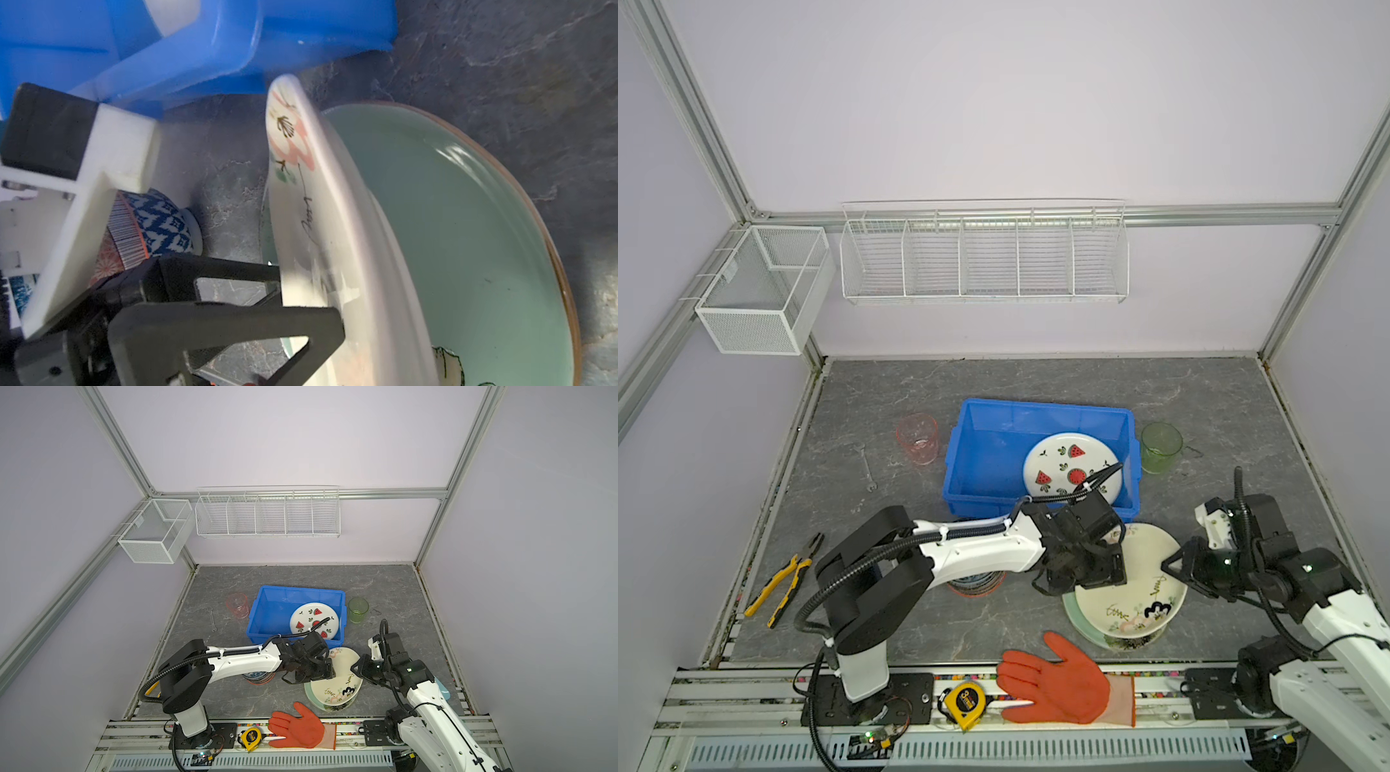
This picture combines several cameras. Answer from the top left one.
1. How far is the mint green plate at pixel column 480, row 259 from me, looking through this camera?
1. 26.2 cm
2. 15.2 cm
2
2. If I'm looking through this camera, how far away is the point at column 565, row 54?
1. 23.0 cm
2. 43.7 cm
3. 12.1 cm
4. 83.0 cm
3
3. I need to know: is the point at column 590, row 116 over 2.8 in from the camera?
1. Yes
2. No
1
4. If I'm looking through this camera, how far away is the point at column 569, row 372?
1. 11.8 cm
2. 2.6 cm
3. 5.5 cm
1
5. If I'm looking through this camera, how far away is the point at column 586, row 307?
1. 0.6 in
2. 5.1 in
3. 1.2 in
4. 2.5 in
2
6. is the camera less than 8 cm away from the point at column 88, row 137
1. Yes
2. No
2
